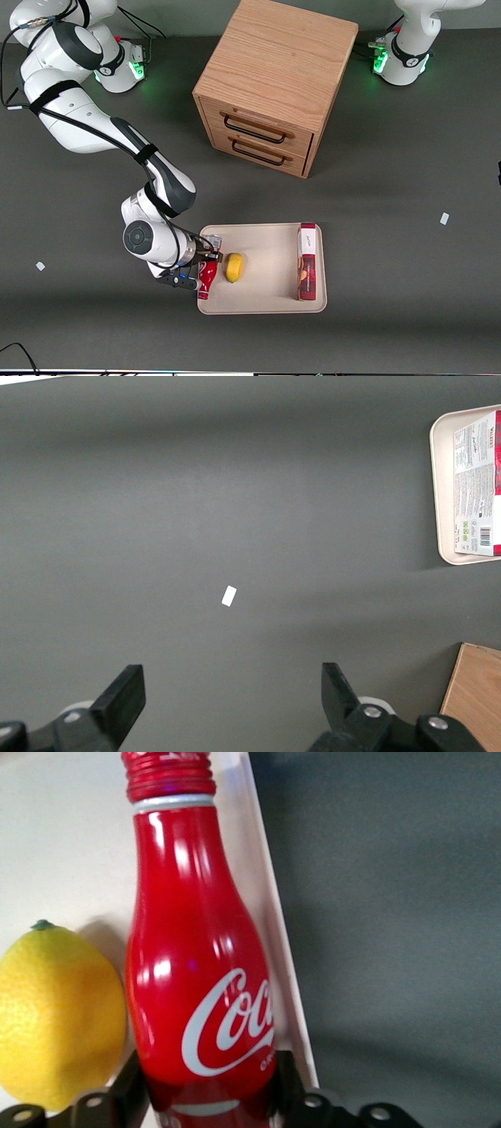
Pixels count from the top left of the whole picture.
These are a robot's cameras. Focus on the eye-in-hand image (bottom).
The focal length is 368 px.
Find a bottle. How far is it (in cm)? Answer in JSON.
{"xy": [193, 970], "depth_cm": 11.3}
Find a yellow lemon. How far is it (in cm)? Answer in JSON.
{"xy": [54, 1012], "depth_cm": 13.4}
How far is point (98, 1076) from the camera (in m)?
0.15
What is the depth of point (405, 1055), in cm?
15.3
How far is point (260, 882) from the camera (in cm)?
15.2
